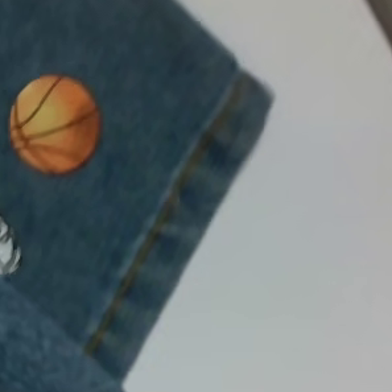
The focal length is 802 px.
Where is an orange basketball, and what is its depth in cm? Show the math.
Location: (55, 124)
Edges: (55, 75), (55, 173)
Apparent size = 173 − 75 = 98 px
True size ≈ 2.9 cm
Depth = focal length × true size ÷ apparent size = 802 × 2.9 ÷ 98 = 23.7 cm
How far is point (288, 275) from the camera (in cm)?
27.7
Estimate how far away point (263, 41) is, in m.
0.27
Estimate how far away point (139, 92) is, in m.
0.25
